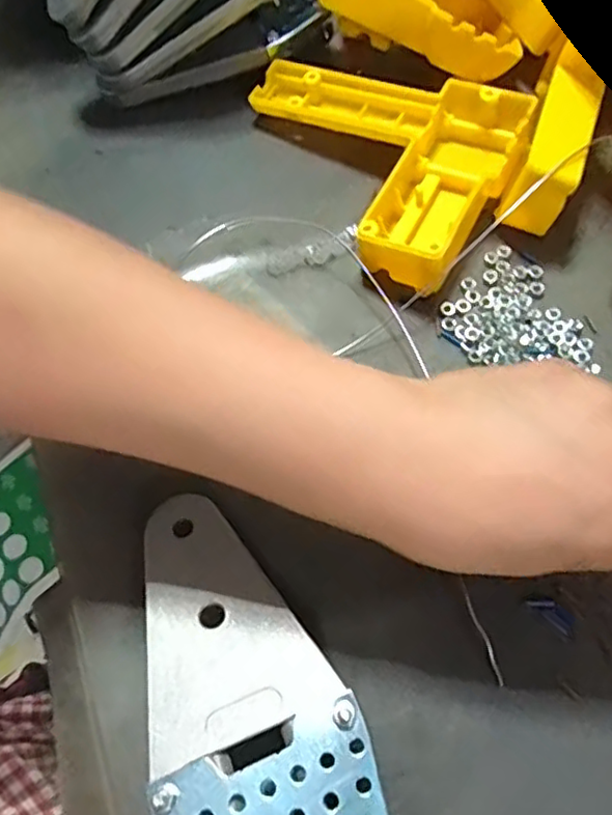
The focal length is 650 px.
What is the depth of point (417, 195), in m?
0.328
